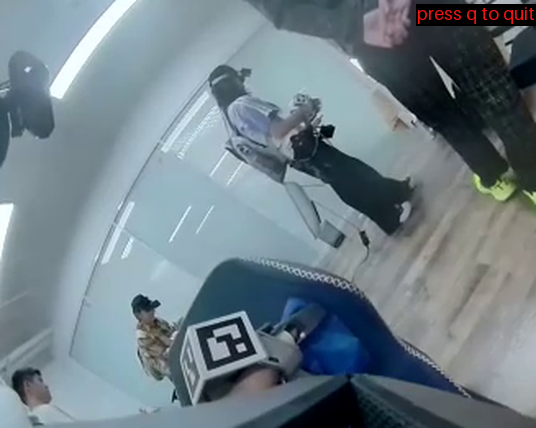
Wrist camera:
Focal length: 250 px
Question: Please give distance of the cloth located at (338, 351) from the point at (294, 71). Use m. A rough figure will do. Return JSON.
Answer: {"estimate_m": 3.2}

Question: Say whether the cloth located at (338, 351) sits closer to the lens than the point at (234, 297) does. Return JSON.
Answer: {"estimate": true}

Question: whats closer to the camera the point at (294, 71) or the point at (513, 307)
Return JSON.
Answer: {"estimate": "point at (513, 307)"}

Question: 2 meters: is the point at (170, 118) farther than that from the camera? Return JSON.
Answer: {"estimate": true}

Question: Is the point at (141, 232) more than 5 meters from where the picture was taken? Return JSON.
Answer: {"estimate": false}

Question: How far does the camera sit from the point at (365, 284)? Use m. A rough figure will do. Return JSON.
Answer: {"estimate_m": 1.6}

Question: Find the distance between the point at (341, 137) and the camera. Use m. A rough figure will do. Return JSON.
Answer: {"estimate_m": 2.8}

